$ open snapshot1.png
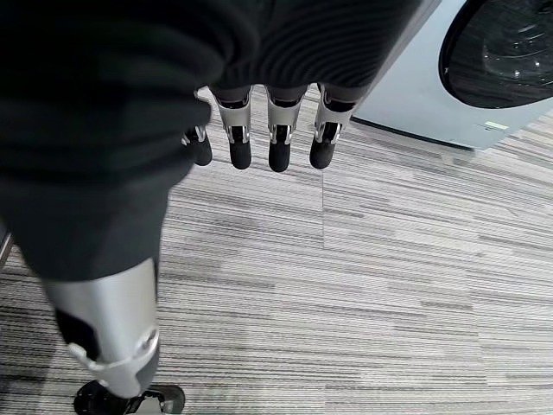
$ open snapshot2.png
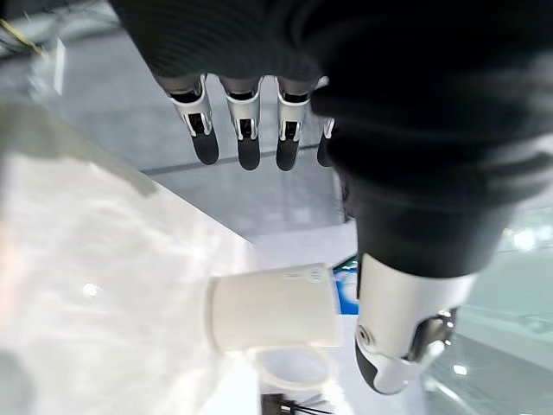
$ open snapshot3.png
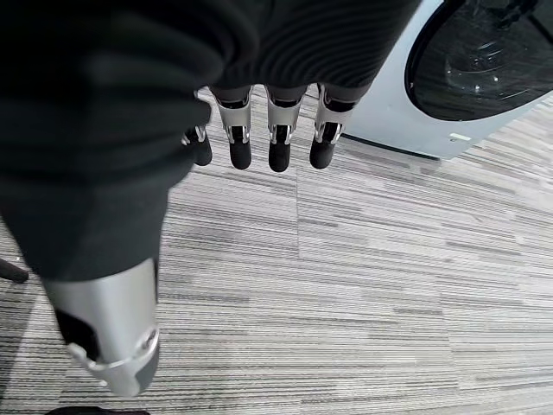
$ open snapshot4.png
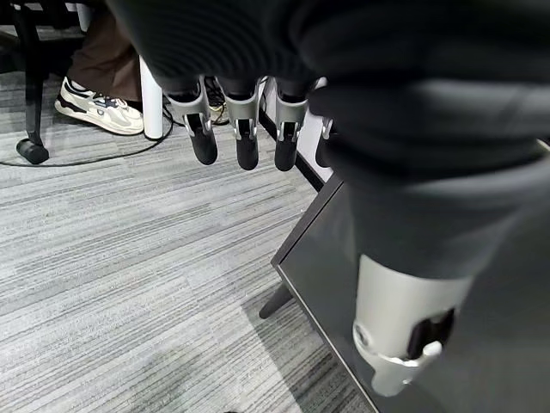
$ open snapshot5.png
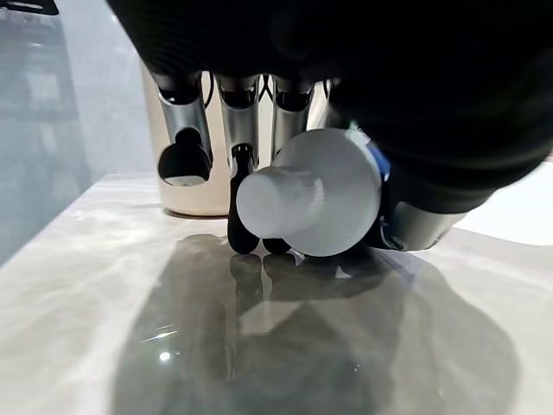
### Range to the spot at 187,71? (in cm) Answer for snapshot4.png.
about 7.6 centimetres

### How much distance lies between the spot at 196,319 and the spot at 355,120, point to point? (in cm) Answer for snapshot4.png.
about 61.0 centimetres

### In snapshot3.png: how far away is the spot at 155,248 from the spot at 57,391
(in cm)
about 58.4 centimetres

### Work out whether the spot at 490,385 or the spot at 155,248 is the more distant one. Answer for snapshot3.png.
the spot at 490,385

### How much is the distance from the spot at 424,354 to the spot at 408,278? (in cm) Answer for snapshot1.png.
about 18.3 centimetres

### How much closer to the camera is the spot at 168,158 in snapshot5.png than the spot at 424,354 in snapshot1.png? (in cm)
56.3 centimetres

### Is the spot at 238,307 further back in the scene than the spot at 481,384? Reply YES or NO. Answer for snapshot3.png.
NO

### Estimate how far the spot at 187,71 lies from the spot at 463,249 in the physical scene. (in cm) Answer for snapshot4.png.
about 8.9 centimetres

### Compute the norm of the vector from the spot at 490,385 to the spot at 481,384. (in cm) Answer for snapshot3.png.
about 3.2 centimetres

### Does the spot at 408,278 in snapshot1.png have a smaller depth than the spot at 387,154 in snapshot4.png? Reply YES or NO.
NO

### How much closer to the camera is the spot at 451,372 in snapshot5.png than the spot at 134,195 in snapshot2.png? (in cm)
11.4 centimetres

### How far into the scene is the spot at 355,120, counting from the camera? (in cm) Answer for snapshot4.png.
about 6.2 centimetres

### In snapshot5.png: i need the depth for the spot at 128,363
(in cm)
about 6.3 centimetres

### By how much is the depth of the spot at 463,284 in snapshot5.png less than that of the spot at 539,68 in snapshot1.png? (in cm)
54.6 centimetres

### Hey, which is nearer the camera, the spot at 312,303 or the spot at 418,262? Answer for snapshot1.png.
the spot at 312,303

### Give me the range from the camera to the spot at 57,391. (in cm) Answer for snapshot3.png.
about 46.9 centimetres

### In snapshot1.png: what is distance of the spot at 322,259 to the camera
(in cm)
about 68.3 centimetres

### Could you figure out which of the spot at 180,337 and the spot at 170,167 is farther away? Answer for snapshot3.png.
the spot at 180,337

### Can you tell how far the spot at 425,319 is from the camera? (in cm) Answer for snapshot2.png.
about 9.0 centimetres

